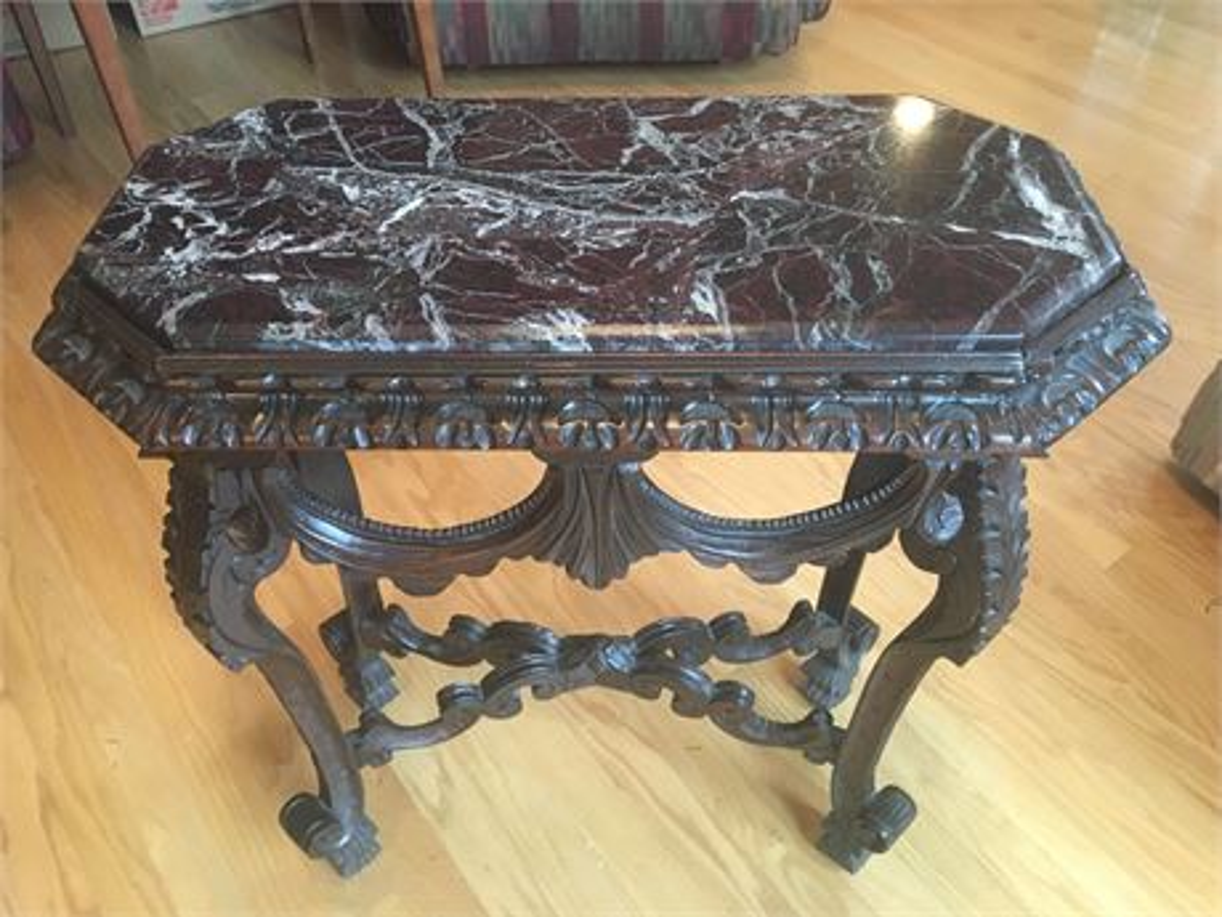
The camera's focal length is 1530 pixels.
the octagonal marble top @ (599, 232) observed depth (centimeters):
106.1
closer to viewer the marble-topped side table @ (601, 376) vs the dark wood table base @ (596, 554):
marble-topped side table
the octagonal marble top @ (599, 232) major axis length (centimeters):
71.1
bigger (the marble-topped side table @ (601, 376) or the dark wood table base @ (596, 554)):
marble-topped side table
